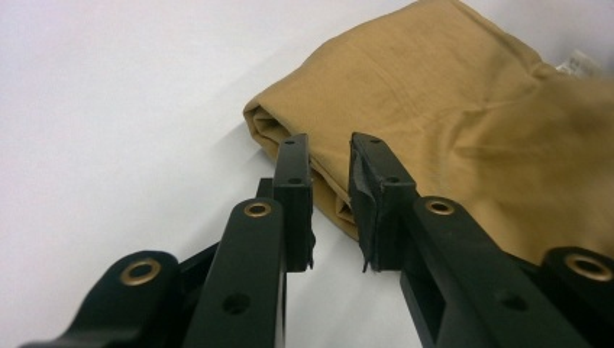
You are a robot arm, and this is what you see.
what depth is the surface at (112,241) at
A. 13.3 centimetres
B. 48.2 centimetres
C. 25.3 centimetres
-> A
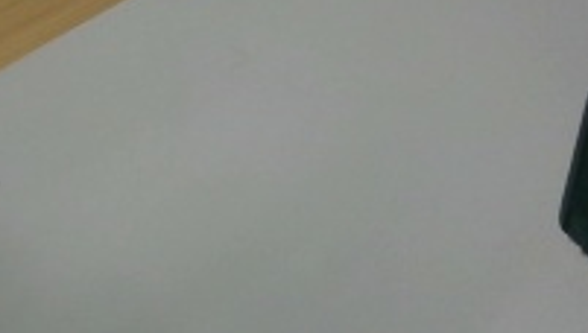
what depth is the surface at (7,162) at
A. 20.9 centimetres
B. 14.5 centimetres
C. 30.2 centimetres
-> C
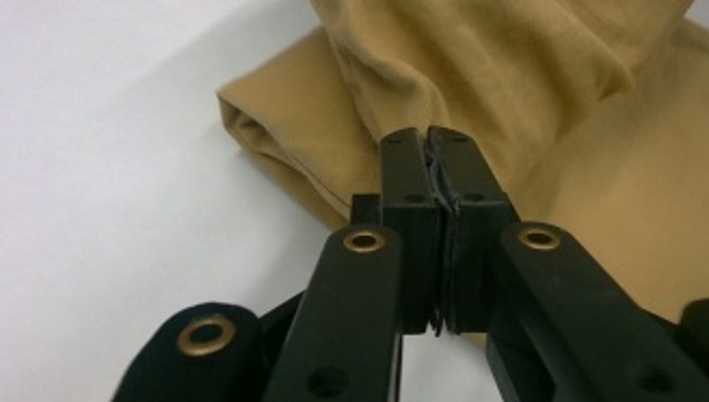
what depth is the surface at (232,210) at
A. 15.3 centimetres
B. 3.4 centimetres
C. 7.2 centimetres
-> A
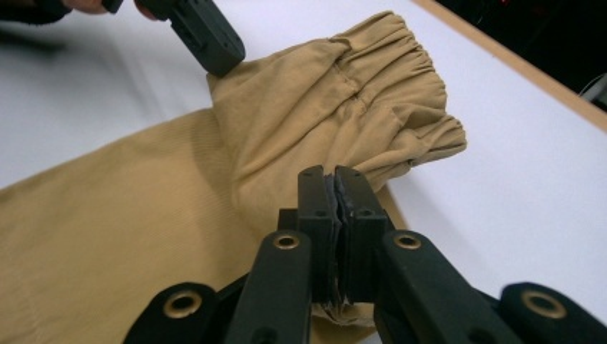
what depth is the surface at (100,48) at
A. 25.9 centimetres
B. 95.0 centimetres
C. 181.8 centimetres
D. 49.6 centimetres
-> A
